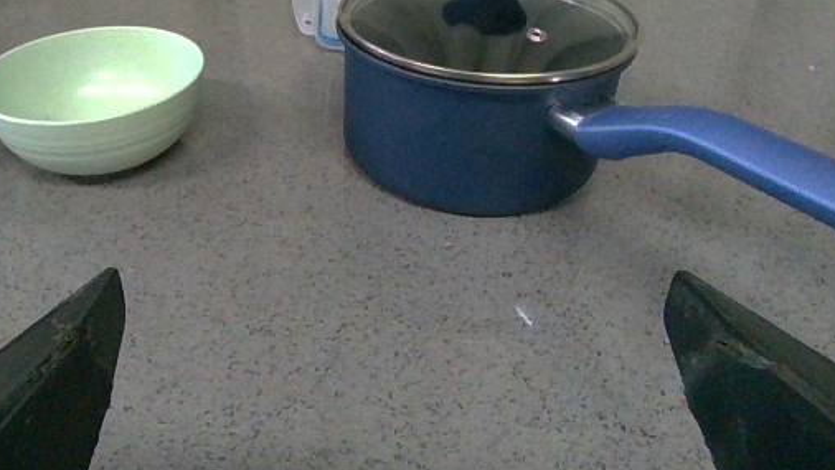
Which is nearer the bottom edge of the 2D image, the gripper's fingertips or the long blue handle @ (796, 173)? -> The gripper's fingertips are nearer the bottom of the 2D image than the long blue handle @ (796, 173).
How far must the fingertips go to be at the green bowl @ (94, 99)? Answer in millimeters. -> 383 mm.
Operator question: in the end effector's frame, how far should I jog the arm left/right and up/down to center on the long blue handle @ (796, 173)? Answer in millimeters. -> You'd move 155 mm right and 55 mm down.
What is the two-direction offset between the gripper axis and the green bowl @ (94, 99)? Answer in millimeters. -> Go 167 mm left and 128 mm down.
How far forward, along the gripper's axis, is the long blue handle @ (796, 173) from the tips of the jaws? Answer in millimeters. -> 116 mm or so.
